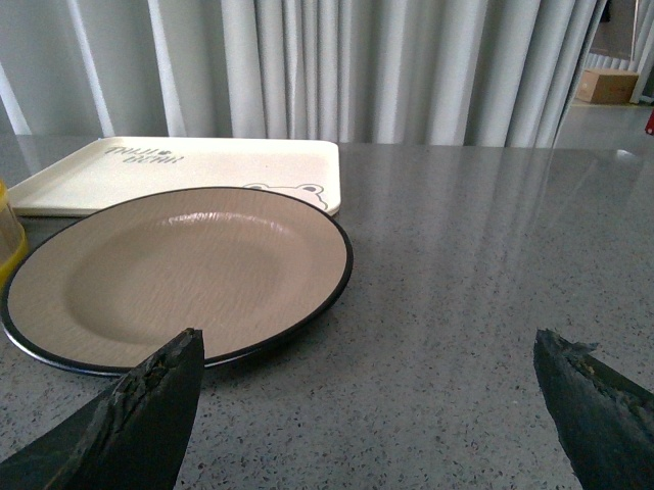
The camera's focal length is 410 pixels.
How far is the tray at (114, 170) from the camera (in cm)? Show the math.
Actual size ≈ 39.0 cm
Edge pixels: (31, 176), (338, 175)
Size in the image = √((338 − 31)² + (176 − 175)²) = 307 px
Distance from the camera = focal length × actual size ÷ size in the image = 410 × 39.0 ÷ 307 = 52.1 cm
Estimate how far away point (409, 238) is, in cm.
41.2
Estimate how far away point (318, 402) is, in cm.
23.5
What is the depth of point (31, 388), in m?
0.240
